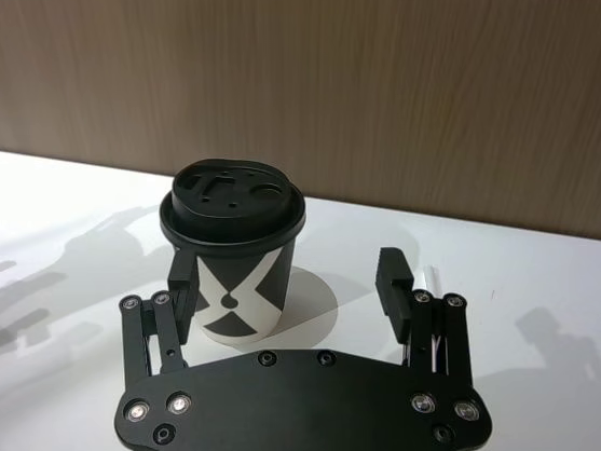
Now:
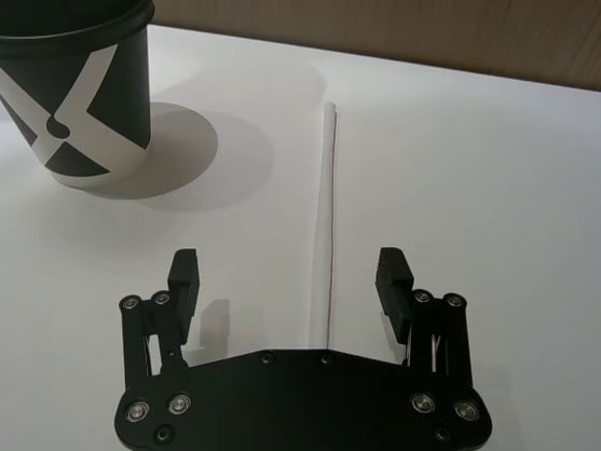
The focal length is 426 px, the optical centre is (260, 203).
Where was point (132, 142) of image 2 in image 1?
[276, 308]
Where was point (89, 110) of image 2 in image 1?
[256, 289]
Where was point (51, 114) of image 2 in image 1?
[228, 292]
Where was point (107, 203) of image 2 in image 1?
hidden
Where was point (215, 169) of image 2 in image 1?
[339, 329]
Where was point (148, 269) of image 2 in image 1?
hidden
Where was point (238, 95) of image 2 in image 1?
[347, 257]
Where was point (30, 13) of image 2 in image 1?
[232, 226]
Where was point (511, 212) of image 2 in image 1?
out of view
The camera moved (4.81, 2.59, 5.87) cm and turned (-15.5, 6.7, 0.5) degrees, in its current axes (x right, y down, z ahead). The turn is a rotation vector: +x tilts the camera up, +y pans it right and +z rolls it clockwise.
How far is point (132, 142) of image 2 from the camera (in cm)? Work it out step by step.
In image 1: (276, 308)
Lens distortion: small
Corrected for the turn = (276, 308) rotated by (15.5, -6.7, -0.5) degrees = (226, 191)
Parallax in x = 226 - 132 = 94 px
Pixels from centre = 226 - 260 = -34 px
Depth = (focal length * move right - pixels from centre * move ahead) / parallax = (426 * 4.81 - (-34) * 5.87) / 94 = (2049.06 - (-199.58)) / 94 = 2248.64 / 94 = 23.9 cm
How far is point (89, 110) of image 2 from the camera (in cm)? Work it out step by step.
In image 1: (256, 289)
Lens distortion: small
Corrected for the turn = (256, 289) rotated by (15.5, -6.7, -0.5) degrees = (206, 173)
Parallax in x = 206 - 89 = 117 px
Pixels from centre = 206 - 260 = -54 px
Depth = (focal length * move right - pixels from centre * move ahead) / parallax = (426 * 4.81 - (-54) * 5.87) / 117 = (2049.06 - (-316.98)) / 117 = 2366.04 / 117 = 20.2 cm
